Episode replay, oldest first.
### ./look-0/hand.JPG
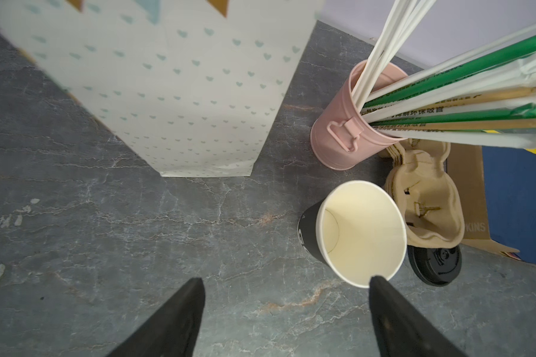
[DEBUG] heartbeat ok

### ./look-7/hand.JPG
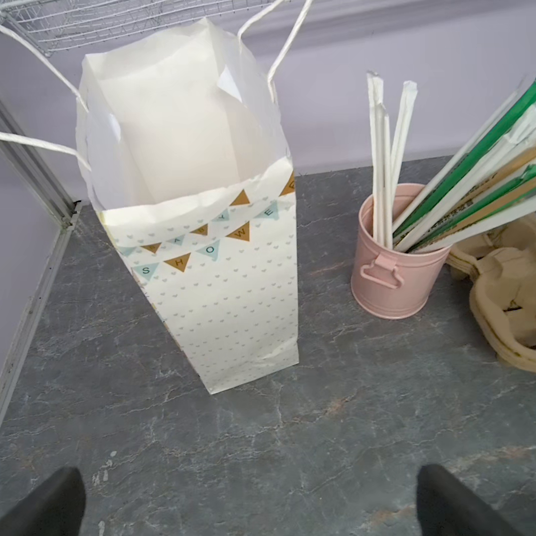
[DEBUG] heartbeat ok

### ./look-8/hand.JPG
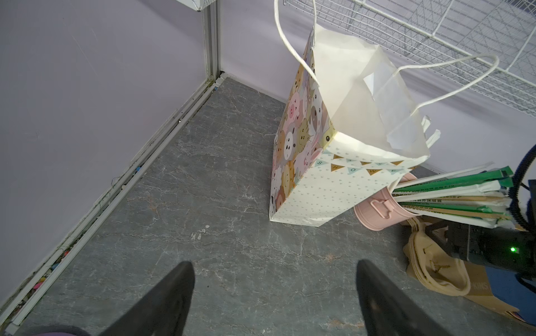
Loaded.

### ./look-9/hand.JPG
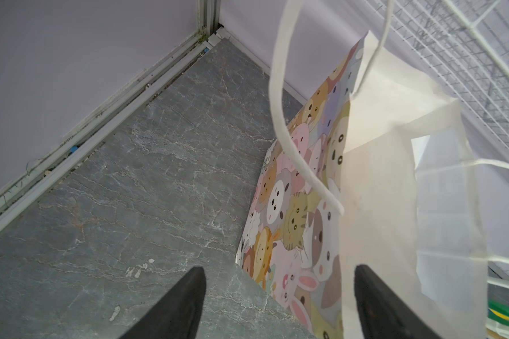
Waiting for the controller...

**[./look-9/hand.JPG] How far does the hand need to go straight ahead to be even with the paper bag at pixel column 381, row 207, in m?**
Around 0.129 m forward.

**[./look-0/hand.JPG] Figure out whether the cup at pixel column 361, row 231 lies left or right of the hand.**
right

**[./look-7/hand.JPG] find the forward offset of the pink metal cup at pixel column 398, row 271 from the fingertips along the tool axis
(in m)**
0.251 m ahead.

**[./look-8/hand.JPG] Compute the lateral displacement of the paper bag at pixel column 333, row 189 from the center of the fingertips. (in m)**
0.092 m to the right, approximately.

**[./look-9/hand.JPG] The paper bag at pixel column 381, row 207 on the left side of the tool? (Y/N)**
N

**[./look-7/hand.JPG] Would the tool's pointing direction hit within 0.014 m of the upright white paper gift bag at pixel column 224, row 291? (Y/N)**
N

